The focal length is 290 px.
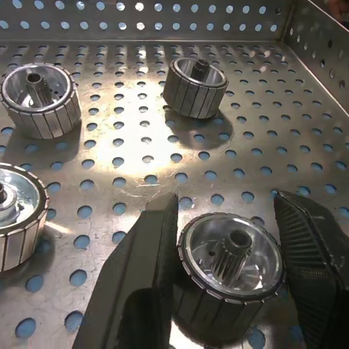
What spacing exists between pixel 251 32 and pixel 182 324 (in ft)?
0.817

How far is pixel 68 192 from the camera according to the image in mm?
137

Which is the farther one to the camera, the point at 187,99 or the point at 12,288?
the point at 187,99

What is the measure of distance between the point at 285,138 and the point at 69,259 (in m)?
0.134

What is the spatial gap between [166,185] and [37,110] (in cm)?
7.4

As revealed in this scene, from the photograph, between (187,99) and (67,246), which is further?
(187,99)

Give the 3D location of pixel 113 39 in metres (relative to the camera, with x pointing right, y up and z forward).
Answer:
(-0.052, 0.114, 0.243)

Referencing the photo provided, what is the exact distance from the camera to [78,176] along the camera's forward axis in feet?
0.472

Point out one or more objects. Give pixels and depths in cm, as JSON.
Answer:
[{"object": "metal roller", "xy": [229, 265], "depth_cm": 8.9}]

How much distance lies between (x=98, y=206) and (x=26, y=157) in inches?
2.01

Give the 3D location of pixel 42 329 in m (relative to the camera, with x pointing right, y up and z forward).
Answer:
(-0.044, -0.052, 0.097)

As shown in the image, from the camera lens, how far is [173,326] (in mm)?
93

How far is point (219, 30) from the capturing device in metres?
0.248

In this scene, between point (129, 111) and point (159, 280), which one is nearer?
point (159, 280)

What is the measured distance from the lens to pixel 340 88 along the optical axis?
19.3 centimetres

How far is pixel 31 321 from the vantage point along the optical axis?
9.9 centimetres

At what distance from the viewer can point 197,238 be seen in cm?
9.9

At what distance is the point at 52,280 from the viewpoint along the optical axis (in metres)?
0.109
